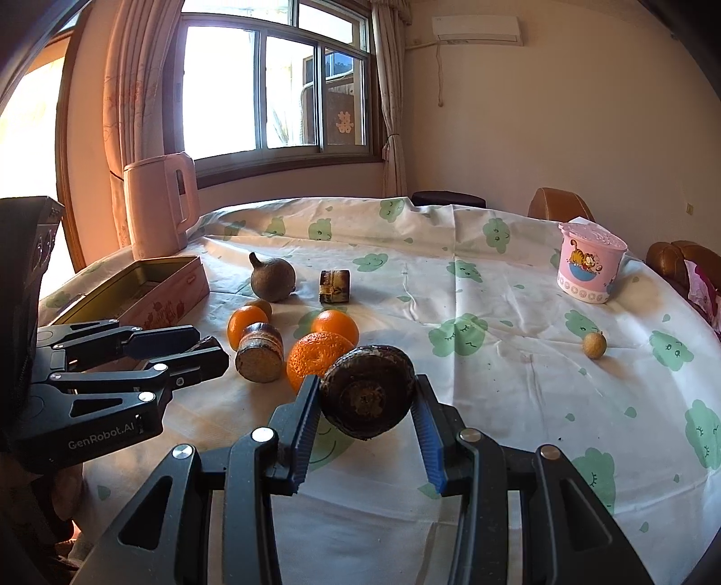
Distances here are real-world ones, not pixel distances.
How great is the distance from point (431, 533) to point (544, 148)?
2565 mm

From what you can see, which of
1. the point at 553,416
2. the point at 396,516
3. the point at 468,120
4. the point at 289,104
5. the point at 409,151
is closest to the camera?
the point at 396,516

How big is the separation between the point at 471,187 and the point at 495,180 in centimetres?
24.1

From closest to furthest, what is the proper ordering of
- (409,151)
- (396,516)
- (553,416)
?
(396,516) < (553,416) < (409,151)

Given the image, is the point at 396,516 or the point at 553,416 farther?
the point at 553,416

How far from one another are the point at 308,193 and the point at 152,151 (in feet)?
3.457

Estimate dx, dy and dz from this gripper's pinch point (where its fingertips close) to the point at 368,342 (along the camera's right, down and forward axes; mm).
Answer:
(3, -10, 92)

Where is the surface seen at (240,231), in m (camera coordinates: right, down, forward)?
(-0.235, -0.152, 0.479)

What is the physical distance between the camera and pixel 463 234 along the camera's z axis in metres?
0.390

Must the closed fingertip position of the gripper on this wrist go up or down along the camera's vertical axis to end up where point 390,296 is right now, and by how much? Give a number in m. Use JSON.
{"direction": "up", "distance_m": 0.050}

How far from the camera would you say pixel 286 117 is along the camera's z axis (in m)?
1.447

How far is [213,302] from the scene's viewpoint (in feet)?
0.937

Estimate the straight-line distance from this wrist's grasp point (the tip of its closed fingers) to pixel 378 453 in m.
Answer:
0.043

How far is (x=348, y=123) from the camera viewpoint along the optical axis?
1.958 meters

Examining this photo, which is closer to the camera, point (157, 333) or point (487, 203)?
point (157, 333)

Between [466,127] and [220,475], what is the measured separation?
104.98 inches

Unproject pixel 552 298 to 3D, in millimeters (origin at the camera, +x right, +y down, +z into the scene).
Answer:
(228, -14, 278)

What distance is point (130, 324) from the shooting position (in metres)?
0.187

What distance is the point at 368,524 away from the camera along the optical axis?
100mm

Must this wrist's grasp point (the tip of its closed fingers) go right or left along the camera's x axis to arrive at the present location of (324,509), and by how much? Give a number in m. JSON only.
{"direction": "left", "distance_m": 0.020}

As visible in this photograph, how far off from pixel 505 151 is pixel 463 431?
2535 millimetres

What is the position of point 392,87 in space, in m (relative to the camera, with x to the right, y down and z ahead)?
(0.240, -1.862, 1.750)

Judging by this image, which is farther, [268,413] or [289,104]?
[289,104]

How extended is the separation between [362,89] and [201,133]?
1497 millimetres

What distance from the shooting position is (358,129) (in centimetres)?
202.6

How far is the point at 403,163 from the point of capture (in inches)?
86.56

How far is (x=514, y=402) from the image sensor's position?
0.159 metres
